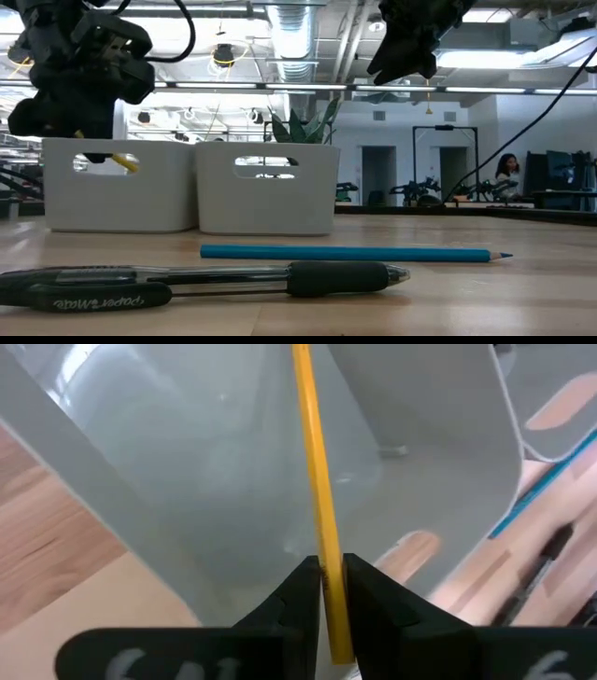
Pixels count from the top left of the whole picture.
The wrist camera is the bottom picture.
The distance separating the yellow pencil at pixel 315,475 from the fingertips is 34 millimeters.
